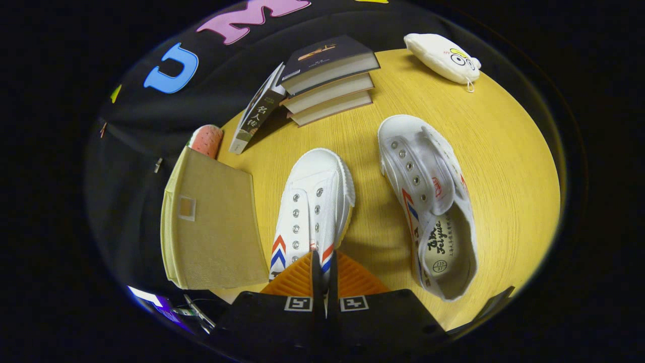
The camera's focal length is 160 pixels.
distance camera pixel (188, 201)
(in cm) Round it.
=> 18 centimeters.
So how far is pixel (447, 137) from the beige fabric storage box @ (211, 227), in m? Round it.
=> 0.39 meters.
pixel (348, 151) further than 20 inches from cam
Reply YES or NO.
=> NO.
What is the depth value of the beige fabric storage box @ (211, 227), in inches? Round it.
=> 8 inches.
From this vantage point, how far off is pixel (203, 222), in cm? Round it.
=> 20 centimeters.
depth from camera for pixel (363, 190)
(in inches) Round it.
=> 9 inches.
